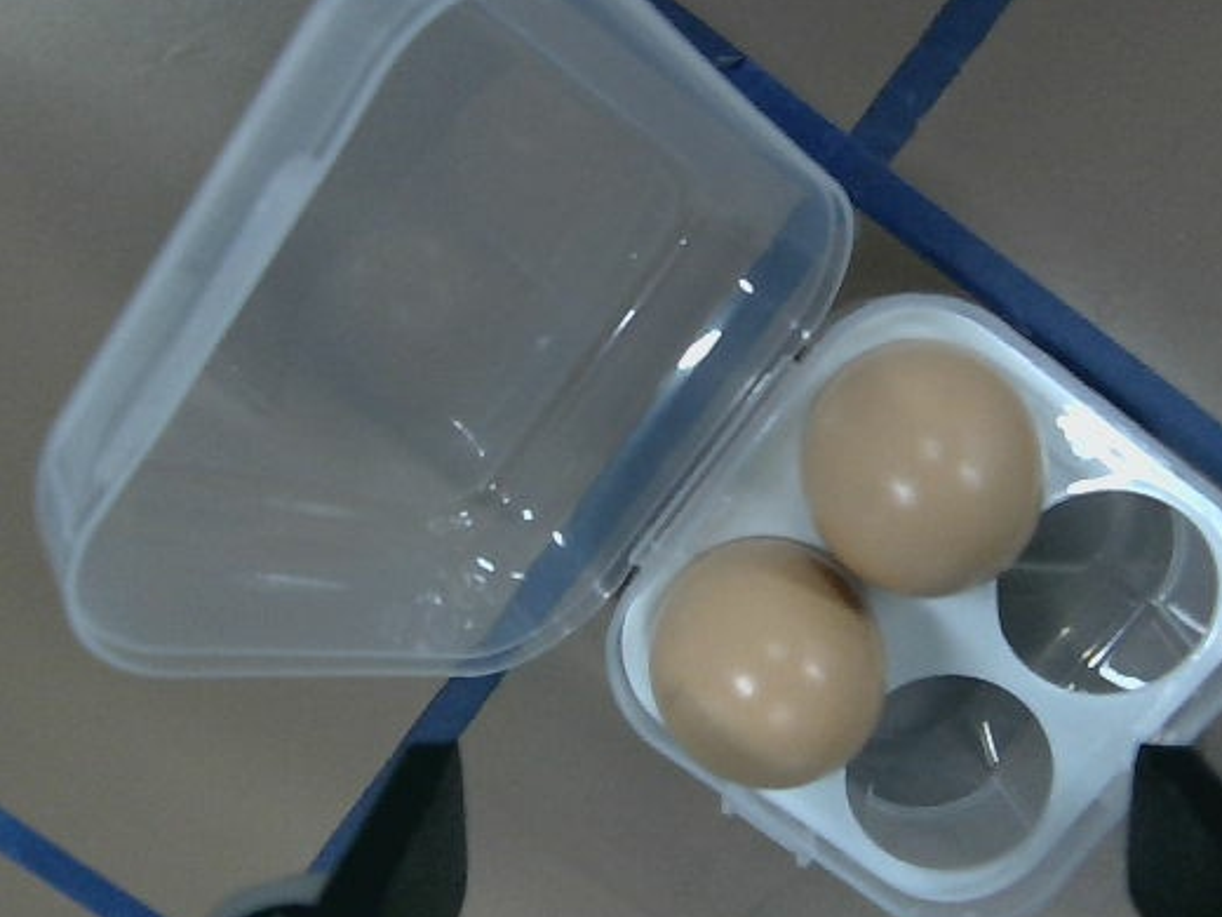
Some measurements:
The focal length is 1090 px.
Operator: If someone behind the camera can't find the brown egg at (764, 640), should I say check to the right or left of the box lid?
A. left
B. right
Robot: B. right
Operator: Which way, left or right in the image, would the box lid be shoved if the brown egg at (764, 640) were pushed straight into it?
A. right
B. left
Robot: B. left
